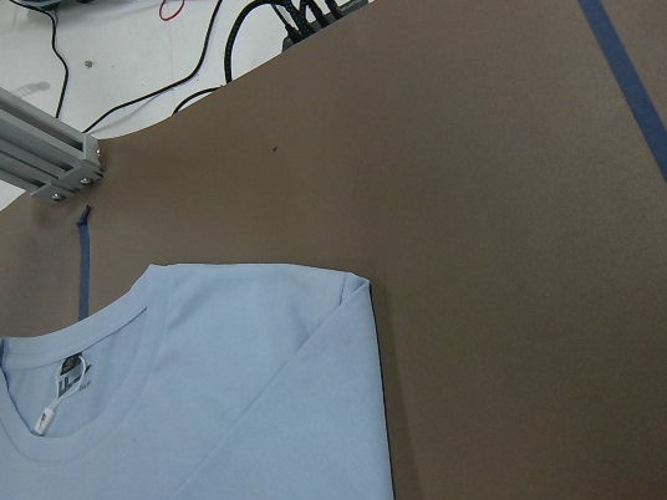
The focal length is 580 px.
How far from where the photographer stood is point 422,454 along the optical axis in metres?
0.287

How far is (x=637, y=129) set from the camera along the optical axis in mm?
283

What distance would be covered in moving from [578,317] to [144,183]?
0.335 meters

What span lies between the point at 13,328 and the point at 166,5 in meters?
0.438

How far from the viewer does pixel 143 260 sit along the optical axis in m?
0.433

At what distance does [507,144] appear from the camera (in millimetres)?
316

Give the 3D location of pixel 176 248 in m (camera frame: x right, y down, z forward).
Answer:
(-0.113, -0.001, 0.420)

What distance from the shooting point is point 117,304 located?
0.430 m

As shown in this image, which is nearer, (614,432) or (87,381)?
(614,432)

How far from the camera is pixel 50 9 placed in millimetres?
862

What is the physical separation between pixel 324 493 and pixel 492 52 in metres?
0.267

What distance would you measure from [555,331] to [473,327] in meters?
0.041

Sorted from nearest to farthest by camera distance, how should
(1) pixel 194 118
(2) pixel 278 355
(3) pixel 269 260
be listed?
(2) pixel 278 355 → (3) pixel 269 260 → (1) pixel 194 118

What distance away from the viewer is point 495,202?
30.9cm

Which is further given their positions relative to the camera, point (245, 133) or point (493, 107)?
point (245, 133)

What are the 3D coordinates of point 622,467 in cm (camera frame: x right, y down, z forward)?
(12.4, 9.3, 24.2)

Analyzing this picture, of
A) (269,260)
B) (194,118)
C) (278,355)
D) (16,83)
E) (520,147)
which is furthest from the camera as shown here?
(16,83)

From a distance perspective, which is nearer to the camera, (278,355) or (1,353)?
(278,355)

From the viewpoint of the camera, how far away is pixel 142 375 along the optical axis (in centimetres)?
39.5

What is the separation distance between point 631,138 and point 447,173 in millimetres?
97

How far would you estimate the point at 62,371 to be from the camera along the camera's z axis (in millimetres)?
429

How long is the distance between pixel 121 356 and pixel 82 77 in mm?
492

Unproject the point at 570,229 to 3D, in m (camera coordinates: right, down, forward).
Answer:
(0.119, -0.010, 0.284)
